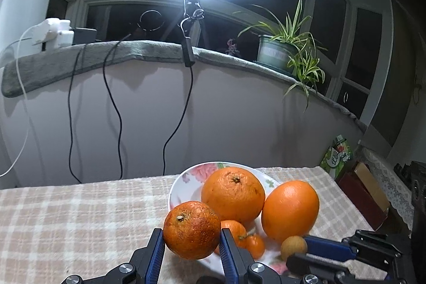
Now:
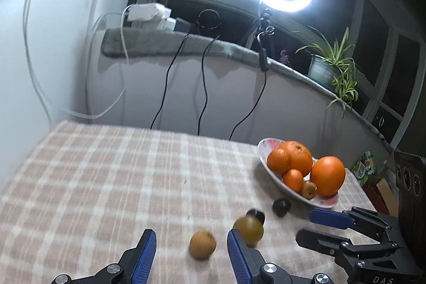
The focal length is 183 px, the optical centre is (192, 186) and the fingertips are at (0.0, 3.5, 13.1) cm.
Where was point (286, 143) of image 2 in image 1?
[218, 173]
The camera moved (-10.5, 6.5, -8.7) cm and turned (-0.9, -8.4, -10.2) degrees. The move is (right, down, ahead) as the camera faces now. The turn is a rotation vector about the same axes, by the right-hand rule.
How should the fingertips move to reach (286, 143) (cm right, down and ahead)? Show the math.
In image 1: (218, 173)
Lens distortion: too large to triangulate
Estimated depth ≈ 28.3 cm
Right of the camera ≈ 16.3 cm
Down from the camera ≈ -7.6 cm
From the fingertips = (right, down, depth) − fingertips = (16.3, -7.6, 28.3) − (0.0, 3.5, 13.1) = (16.3, -11.1, 15.2) cm
If I closed now, would that point be between the fingertips? no
